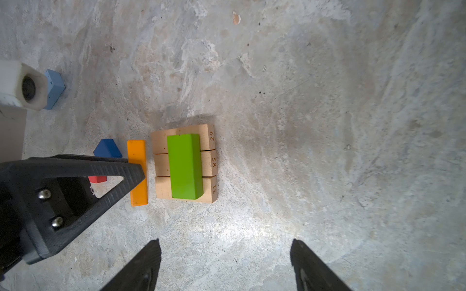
[request] Out of the green brick @ <185, 166> and the blue cube @ <107, 148>, which is farther from where the gripper's fingertips are?
[reply] The blue cube
[request] Thinking about the orange brick @ <137, 151>, would the blue cube @ <107, 148> need to go farther away from the camera or closer to the camera to end up in the same spot?
[reply] Closer
[request] The orange brick @ <137, 151>: move left or right to align with the gripper?
[reply] Right
